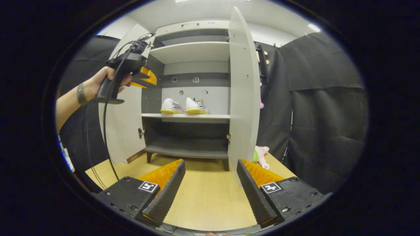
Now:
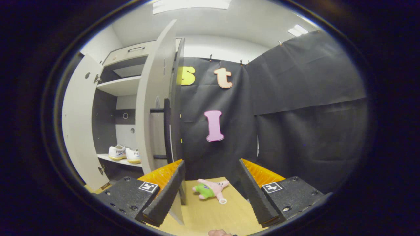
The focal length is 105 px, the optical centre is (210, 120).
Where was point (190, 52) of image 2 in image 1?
hidden
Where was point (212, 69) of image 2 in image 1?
hidden
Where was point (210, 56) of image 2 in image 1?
hidden
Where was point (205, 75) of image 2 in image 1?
hidden
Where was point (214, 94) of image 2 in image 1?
hidden
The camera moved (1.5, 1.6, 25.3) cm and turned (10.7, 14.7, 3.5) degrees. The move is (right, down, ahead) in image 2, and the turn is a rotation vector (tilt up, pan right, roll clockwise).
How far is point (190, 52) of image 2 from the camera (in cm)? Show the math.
Same point in image 1: hidden, so can't triangulate
Estimated depth ≈ 76.7 cm
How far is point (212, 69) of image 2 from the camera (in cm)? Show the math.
Same point in image 1: hidden, so can't triangulate
Estimated depth ≈ 79.7 cm
